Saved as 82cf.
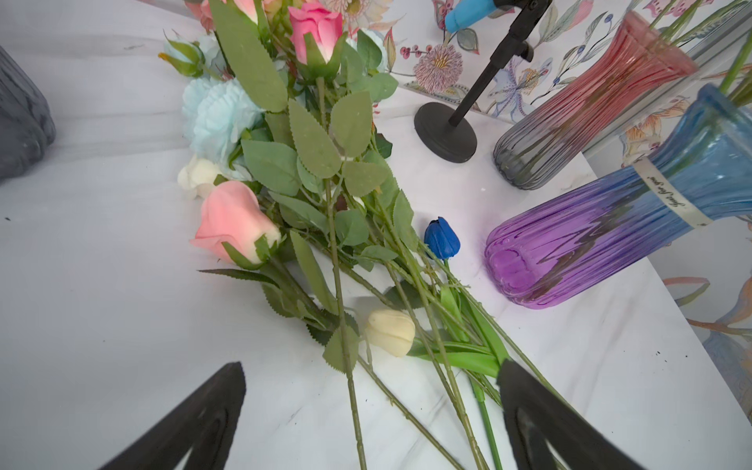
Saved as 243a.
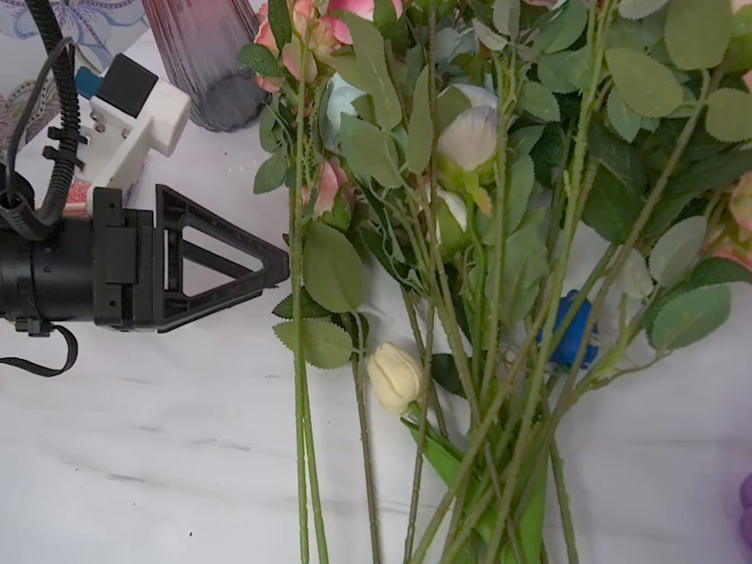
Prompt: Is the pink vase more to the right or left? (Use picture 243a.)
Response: left

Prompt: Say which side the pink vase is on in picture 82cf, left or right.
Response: right

